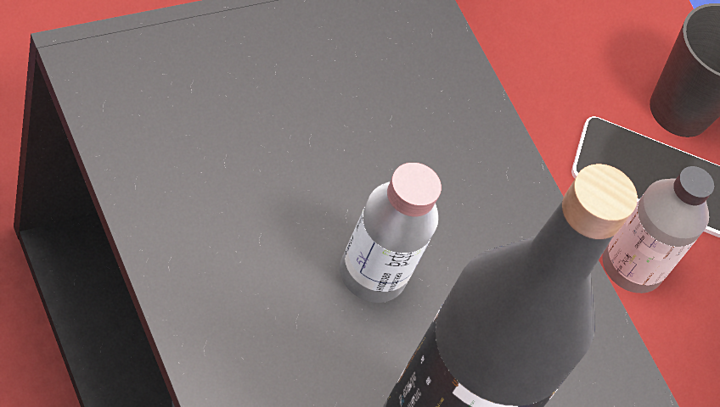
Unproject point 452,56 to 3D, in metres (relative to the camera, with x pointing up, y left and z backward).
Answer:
(0.106, -0.067, -1.119)

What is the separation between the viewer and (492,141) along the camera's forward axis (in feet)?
3.567

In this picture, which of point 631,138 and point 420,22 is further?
point 631,138

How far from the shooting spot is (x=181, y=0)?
55.79 inches

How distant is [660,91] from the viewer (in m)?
1.452

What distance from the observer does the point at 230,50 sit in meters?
1.076

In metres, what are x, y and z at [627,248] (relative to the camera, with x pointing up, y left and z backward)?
(-0.038, -0.229, -1.328)

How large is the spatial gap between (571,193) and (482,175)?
36.7 cm

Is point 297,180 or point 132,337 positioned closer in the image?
point 297,180

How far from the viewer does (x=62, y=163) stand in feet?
3.863

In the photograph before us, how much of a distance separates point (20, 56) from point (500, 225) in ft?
1.667

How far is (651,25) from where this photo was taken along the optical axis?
1.538 m

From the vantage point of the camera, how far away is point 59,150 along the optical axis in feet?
3.806

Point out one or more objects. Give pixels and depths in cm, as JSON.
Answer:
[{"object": "cup", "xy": [689, 79], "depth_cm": 139.9}]

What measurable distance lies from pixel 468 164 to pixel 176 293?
233 mm

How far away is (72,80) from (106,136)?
0.049 meters

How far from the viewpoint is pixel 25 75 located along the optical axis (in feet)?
4.378

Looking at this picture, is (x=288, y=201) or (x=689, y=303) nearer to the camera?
(x=288, y=201)
